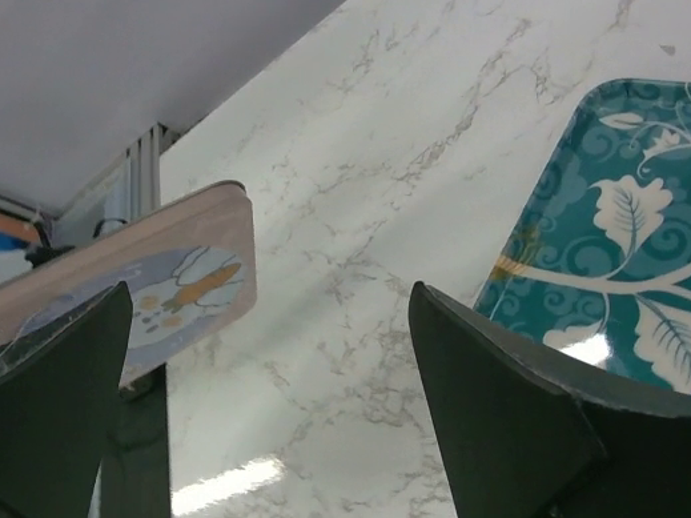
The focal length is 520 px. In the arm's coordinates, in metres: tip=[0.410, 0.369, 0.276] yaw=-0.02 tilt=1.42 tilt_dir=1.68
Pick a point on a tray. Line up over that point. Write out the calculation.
Tray: at (598, 278)
Going straight down, the gripper lands at: (529, 413)
Offset right in the image: about 0.060 m
Offset up in the image: about 0.074 m
Image right, in the arm's axes = (cos(yaw), sin(yaw)) = (cos(-0.02), sin(-0.02)) = (1.000, -0.020)
Image up, in the arm's axes = (-sin(yaw), cos(yaw)) = (0.020, 1.000)
Move = offset right * image right + offset up * image up = 0.060 * (1.000, -0.020) + 0.074 * (0.020, 1.000) = (0.061, 0.073) m
Target = tip + move = (0.410, 0.369) + (0.061, 0.073) = (0.471, 0.442) m
Distance to move = sqrt(0.061^2 + 0.073^2) = 0.095 m
Lined up already (within 0.02 m)? 0.095 >= 0.02, so no
